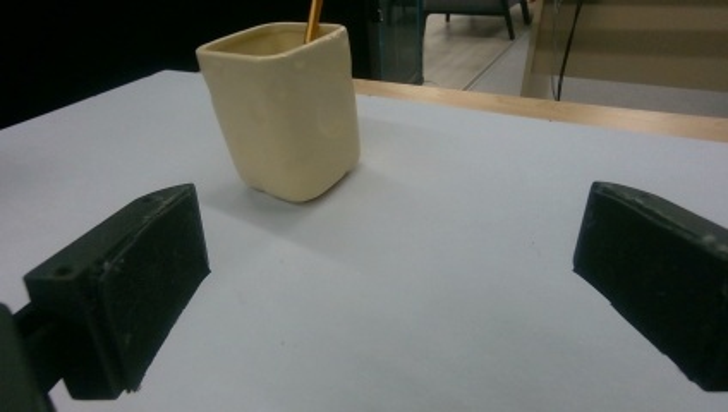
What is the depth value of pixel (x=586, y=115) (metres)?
roughly 0.402m
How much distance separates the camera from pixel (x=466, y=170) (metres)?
roughly 0.302m
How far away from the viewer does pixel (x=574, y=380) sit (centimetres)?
roughly 16.1cm
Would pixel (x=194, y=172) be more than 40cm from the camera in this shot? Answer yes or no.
no
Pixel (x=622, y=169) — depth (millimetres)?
roughly 281mm
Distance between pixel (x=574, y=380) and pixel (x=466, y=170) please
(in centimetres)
roughly 17.6cm
